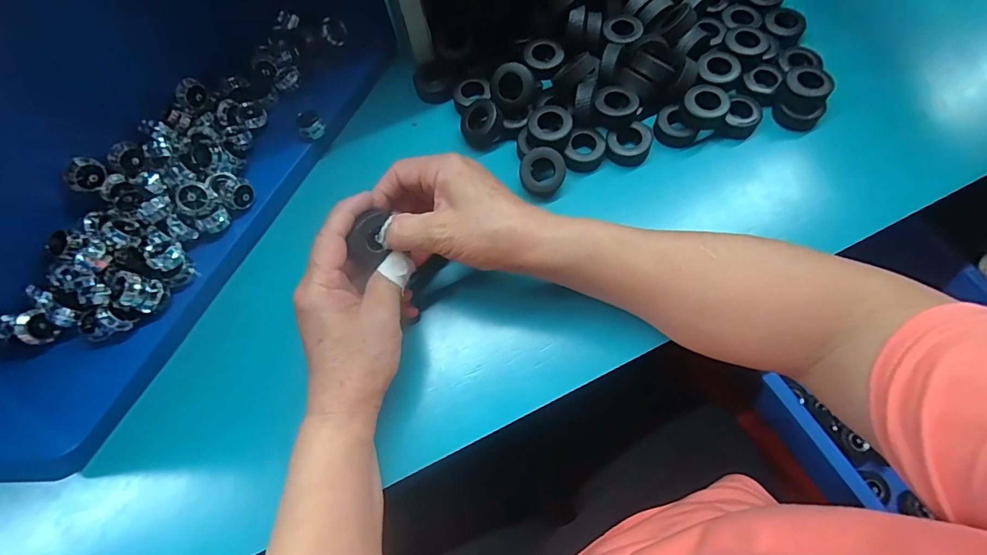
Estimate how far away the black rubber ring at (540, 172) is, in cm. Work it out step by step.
Endpoints: (542, 146), (542, 198)
Physical span ≈ 4.4 cm
Span in pixels = 198 − 146 = 52 px
Focal length ≈ 440 px
Depth = focal length × physical span ÷ span in pixels = 440 × 4.4 ÷ 52 = 37.2 cm
